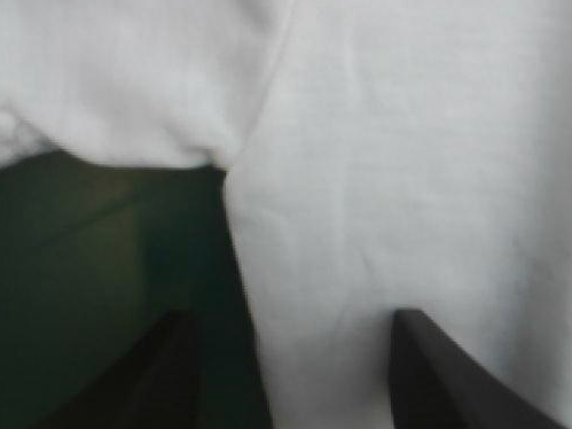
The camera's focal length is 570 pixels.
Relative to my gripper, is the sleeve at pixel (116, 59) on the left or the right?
left
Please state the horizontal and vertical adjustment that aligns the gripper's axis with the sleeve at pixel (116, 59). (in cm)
3.7 centimetres to the left / 5.8 centimetres up
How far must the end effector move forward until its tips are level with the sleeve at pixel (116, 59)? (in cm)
~1.5 centimetres
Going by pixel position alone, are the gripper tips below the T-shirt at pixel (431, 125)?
yes
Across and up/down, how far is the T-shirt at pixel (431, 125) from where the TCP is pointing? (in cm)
2.5 centimetres to the right / 4.6 centimetres up
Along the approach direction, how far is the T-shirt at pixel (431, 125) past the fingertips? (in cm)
~0.7 centimetres
